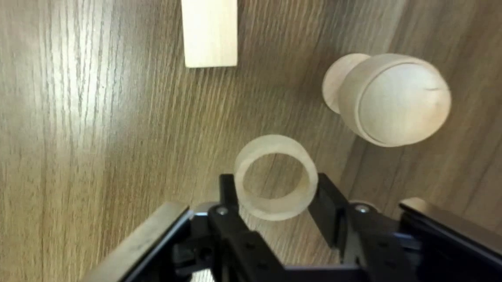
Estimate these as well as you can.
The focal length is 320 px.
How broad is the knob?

The span of the knob from edge to edge is 47 mm.

